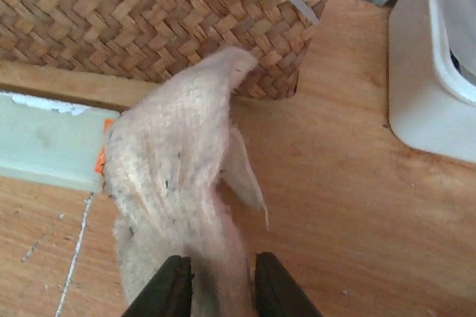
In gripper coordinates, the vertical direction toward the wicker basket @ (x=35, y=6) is up.
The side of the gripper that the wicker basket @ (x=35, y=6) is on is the left.
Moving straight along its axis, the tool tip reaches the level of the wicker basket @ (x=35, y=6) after 135 mm.
